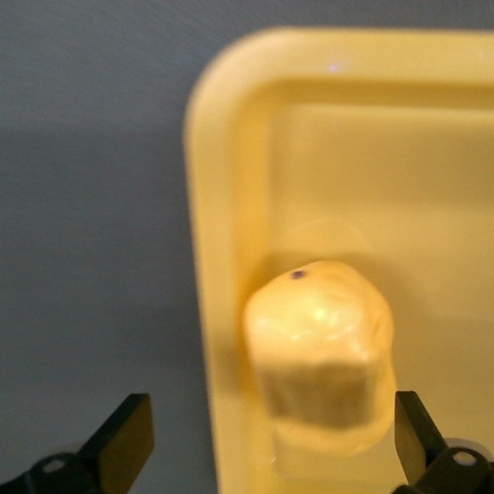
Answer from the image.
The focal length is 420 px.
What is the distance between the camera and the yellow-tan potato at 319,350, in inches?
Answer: About 6.1in.
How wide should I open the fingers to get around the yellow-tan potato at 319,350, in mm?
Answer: About 57mm.
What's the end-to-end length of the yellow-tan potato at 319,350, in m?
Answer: About 0.081m.
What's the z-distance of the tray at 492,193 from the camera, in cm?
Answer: About 16.7cm.
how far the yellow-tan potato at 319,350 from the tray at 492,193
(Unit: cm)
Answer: About 9.4cm.
